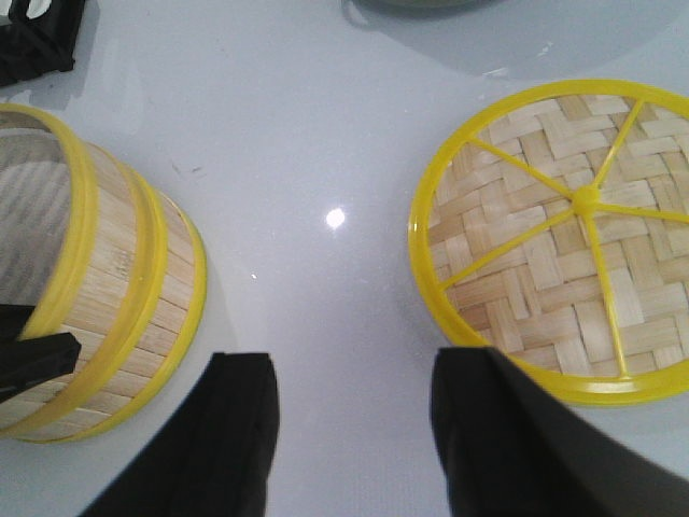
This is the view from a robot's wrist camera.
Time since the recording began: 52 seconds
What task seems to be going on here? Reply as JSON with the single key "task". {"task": "handling a round yellow-rimmed container and its woven lid, perhaps to put the lid on or after taking it off"}
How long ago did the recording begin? The recording began 52 seconds ago.
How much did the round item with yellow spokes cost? The photo doesn't show what it cost, so I can't tell.
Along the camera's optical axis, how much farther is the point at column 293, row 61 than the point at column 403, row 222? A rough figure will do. 10 centimetres
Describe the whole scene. A pale, shiny surface holds a round, light wood-toned container with yellow bands on the left and a woven disc with a yellow rim and spokes on the right. Two dark gripper fingers reach in from the bottom, and another black gripper-like part is at the container's edge on the left. Parts of other objects show along the top edge, and a bright spot of light reflects off the surface.
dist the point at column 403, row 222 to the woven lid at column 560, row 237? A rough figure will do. 12 centimetres
